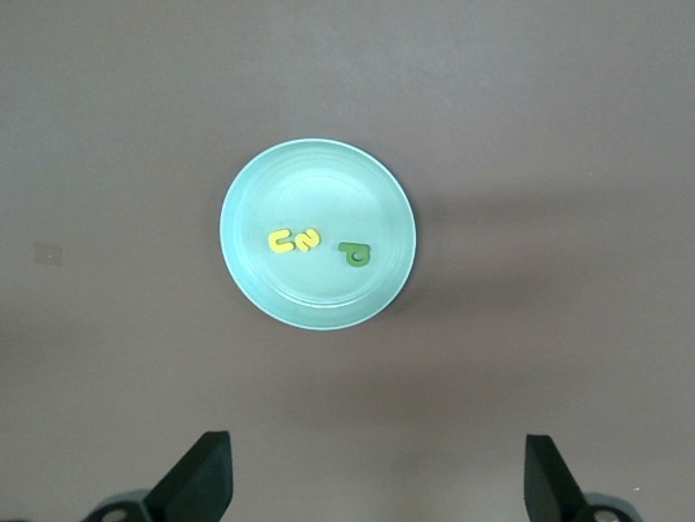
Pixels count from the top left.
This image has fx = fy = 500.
**Question:** What's the camera depth reading for the blue plate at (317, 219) in mm? Digits only.
**Answer:** 523

**Question:** Relative to where the hand is now, is the blue plate left or right?
**Answer:** left

**Question:** Operator here: in the gripper camera, should I jog up or down to aim at the blue plate?
**Answer:** up

